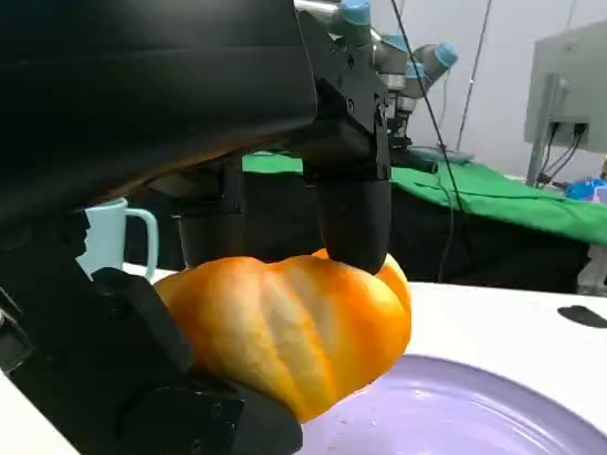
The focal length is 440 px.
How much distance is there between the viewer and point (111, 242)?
1.188ft

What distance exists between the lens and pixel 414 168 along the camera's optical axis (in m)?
1.105

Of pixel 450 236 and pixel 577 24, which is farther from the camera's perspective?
pixel 577 24

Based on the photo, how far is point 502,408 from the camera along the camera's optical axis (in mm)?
292

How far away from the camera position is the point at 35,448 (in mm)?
228

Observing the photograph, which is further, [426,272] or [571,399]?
[426,272]

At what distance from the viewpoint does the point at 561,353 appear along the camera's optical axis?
16.55 inches

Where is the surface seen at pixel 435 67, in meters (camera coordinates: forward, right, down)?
(1.350, 0.410, -0.500)

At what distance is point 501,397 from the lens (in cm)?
29.7

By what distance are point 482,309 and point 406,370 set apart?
0.824 ft

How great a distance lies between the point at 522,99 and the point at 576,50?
833 millimetres

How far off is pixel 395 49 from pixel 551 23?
1.265m

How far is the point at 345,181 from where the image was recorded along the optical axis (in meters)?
0.137

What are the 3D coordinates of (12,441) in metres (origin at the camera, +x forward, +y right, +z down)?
(0.232, -0.154, 0.114)

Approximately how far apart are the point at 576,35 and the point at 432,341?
4.152 feet

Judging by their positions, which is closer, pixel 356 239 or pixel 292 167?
pixel 356 239

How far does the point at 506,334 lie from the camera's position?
453 millimetres

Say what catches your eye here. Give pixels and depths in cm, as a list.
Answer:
- monitor [600,90]: 115.8 cm
- green-draped bench [495,200]: 81.4 cm
